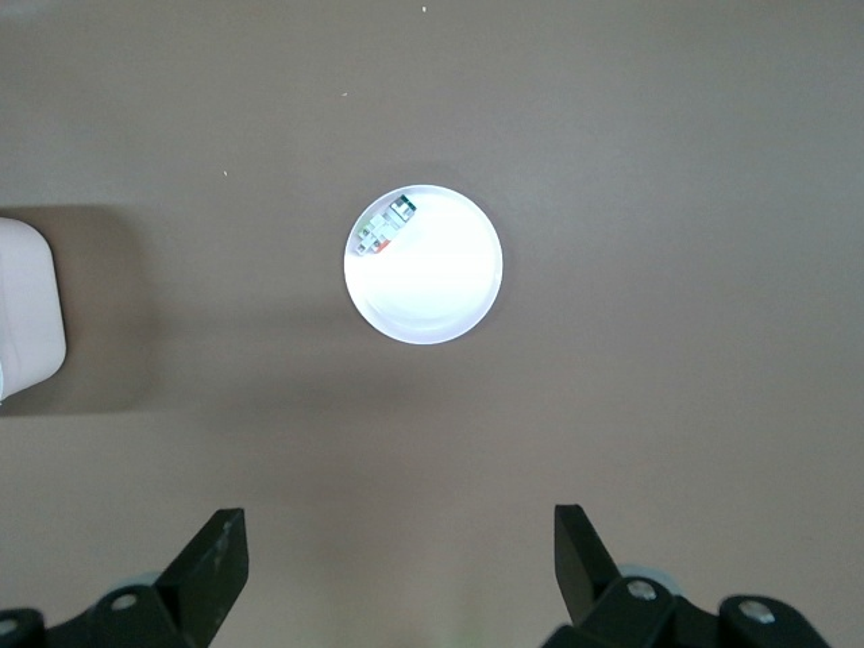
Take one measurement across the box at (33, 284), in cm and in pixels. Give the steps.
Real size ≈ 18.2 cm
Opposite edges: (33, 228), (33, 385)
Size in pixels = 385 - 228 = 157 px
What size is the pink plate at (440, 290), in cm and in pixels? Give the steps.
Real size ≈ 18.5 cm
Opposite edges: (423, 185), (423, 344)
Size in pixels = 344 - 185 = 159 px
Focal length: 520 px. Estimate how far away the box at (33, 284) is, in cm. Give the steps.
Depth = focal length * real size / size in pixels = 520 * 18.2 / 157 = 60.3 cm
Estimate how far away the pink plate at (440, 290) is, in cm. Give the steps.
Depth = focal length * real size / size in pixels = 520 * 18.5 / 159 = 60.5 cm
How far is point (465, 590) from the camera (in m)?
0.69
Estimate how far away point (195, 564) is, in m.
0.12
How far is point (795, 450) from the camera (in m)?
0.65
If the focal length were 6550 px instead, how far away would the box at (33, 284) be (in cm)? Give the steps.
Depth = focal length * real size / size in pixels = 6550 * 18.2 / 157 = 759.3 cm
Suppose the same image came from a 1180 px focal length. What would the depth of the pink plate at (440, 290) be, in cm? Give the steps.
Depth = focal length * real size / size in pixels = 1180 * 18.5 / 159 = 137.3 cm
